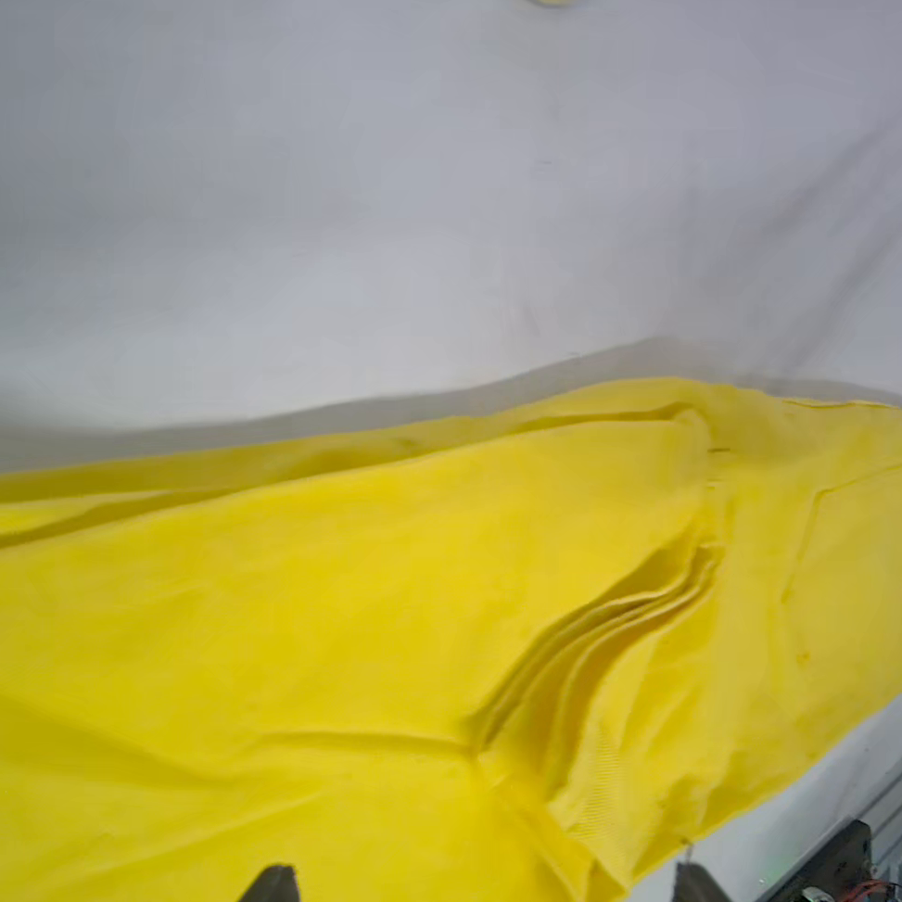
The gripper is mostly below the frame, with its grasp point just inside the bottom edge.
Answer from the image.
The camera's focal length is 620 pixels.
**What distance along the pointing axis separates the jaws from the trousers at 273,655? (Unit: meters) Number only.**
0.116

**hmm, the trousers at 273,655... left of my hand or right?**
left

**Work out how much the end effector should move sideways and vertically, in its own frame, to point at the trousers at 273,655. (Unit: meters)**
left: 0.061, down: 0.045

